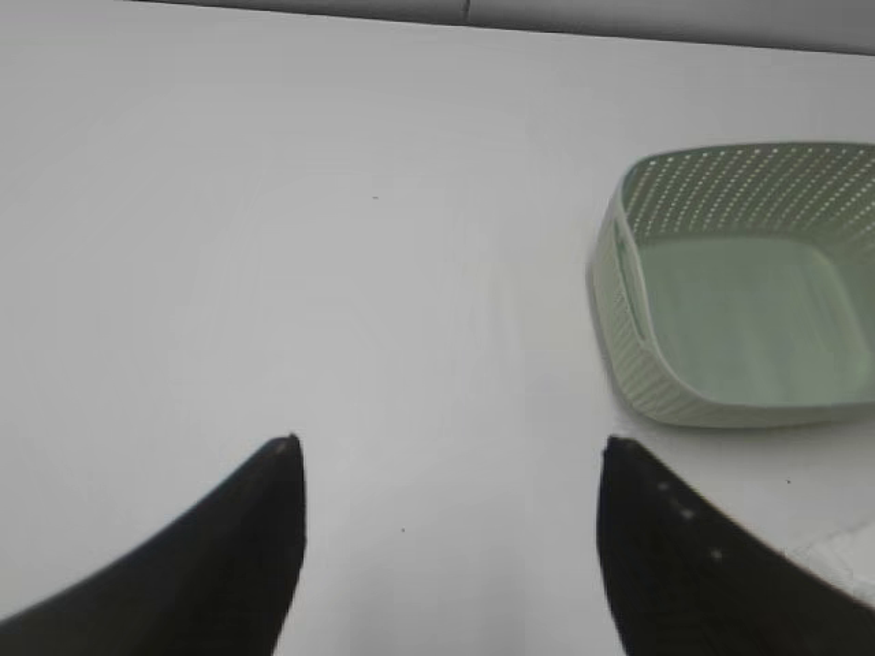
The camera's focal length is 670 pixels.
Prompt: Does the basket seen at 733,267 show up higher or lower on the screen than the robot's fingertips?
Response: In the photo, the basket seen at 733,267 appears higher than the robot's fingertips.

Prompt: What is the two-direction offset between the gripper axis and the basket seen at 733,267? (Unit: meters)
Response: Move the gripper 0.21m to the right and 0.08m down.

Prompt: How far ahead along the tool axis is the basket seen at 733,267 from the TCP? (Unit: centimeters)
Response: 37cm or so.

